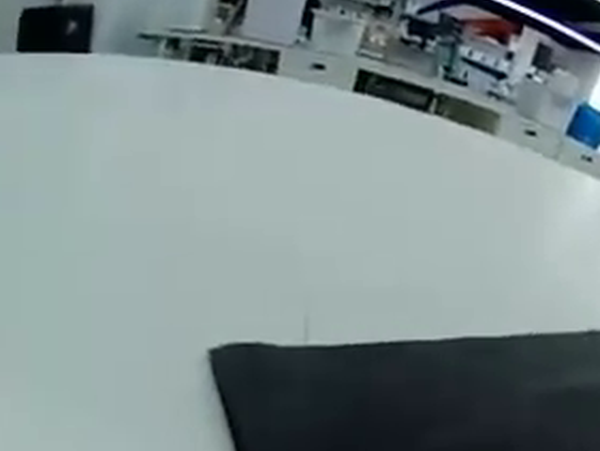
Would the surface at (16, 383) be more than 30cm from the camera in this shot?
A: No
B: Yes
A: No
For this image, determine the depth of the surface at (434, 105).
A: 328.4cm
B: 1272.8cm
C: 646.5cm
D: 166.8cm
A: 328.4cm
So how far is the surface at (178, 368) from the surface at (361, 355)?
A: 8.0cm
B: 5.0cm
A: 8.0cm
If I'm looking through this camera, how far away is the surface at (485, 385)?
A: 18.8cm
B: 11.7cm
C: 30.1cm
D: 48.2cm
A: 18.8cm
At what distance from the camera does the surface at (462, 127) appear?
A: 95.8cm
B: 49.0cm
C: 366.5cm
D: 187.4cm
A: 95.8cm
